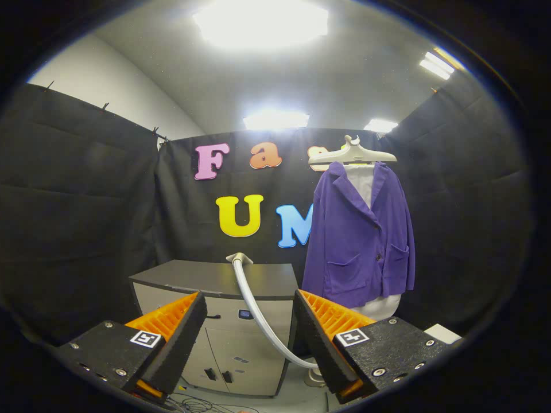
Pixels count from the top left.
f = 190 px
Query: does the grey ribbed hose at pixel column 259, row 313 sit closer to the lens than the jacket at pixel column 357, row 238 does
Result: Yes.
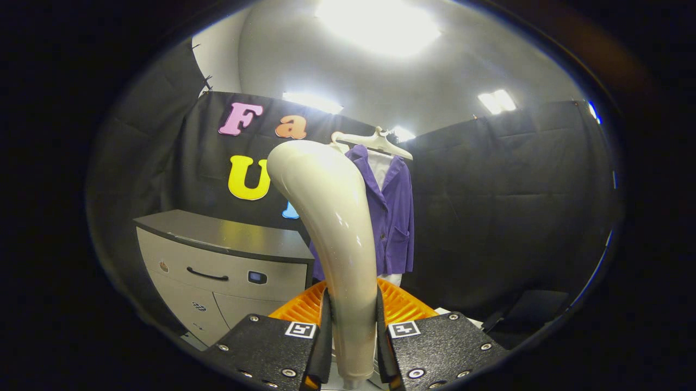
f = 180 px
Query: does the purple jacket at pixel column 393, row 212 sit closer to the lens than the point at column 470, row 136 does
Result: Yes.
